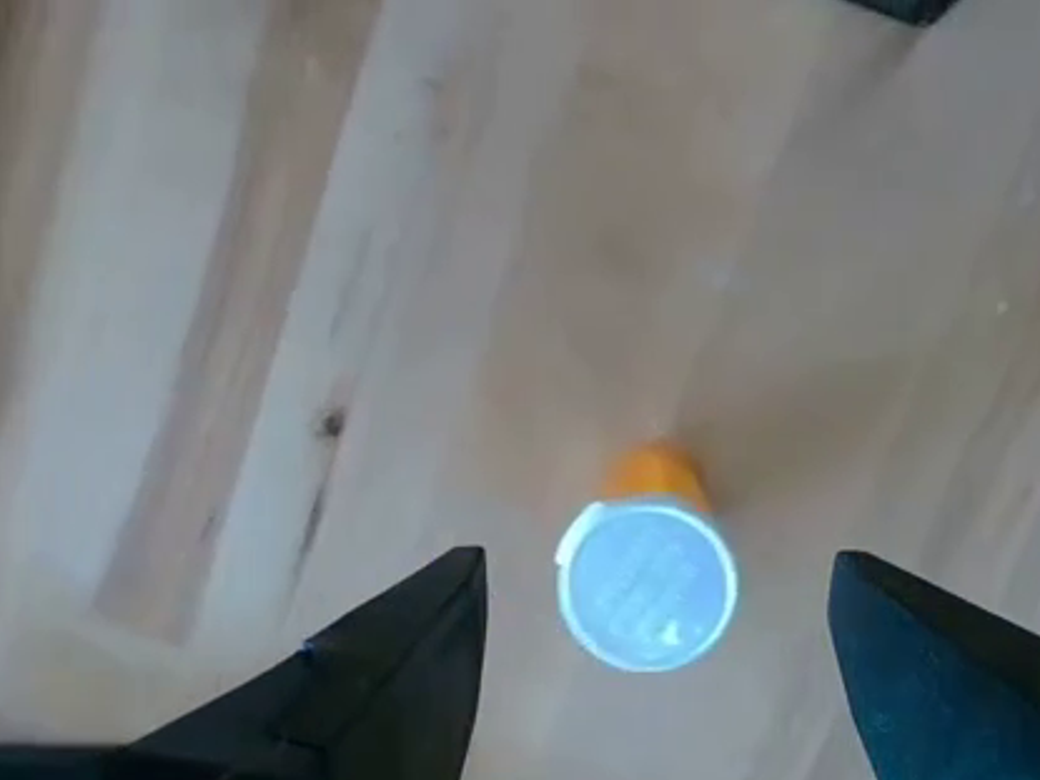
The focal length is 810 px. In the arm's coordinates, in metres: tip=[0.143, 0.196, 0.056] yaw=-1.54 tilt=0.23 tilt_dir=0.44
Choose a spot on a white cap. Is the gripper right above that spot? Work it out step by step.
White cap: pixel (650, 583)
Spot straight below the gripper: (677, 556)
Error right in the picture ≈ -0.004 m
Error up in the picture ≈ -0.004 m
Picture right, in the arm's axes = (cos(yaw), sin(yaw)) = (cos(-1.54), sin(-1.54)) = (0.031, -1.000)
Picture up, in the arm's axes = (-sin(yaw), cos(yaw)) = (1.000, 0.031)
Move = error right × picture right + error up × picture up = -0.004 × (0.031, -1.000) + (-0.004) × (1.000, 0.031) = (-0.004, 0.004) m
New position = tip + move = (0.143, 0.196) + (-0.004, 0.004) = (0.139, 0.200) m
Distance to move = √((-0.004)² + 0.004²) = 0.006 m
Lined up (within 0.02 m)? 0.006 < 0.02, so yes
